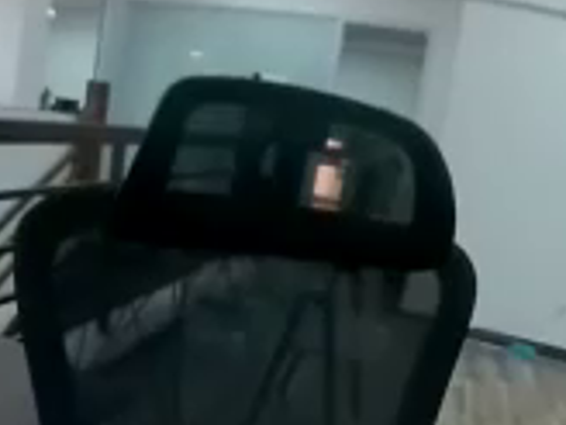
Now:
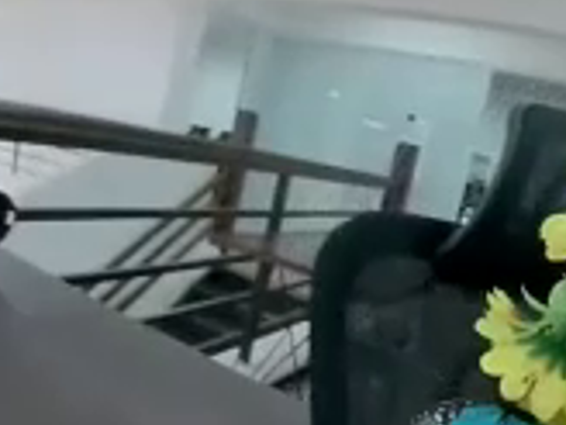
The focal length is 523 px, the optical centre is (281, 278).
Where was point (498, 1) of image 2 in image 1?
out of view
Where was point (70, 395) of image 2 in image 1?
out of view
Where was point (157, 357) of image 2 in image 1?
out of view
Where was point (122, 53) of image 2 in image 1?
out of view
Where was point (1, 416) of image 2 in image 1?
out of view
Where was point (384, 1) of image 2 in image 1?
out of view
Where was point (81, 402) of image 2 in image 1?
out of view
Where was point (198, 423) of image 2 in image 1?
out of view
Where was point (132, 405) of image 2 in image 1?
out of view
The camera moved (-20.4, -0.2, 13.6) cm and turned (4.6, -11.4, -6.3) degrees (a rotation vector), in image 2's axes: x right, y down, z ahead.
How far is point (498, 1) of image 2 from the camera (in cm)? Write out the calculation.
Same point in image 1: out of view, so can't triangulate
Depth ≈ 319.8 cm
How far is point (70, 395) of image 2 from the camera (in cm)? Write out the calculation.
Same point in image 1: out of view, so can't triangulate
Depth ≈ 47.1 cm
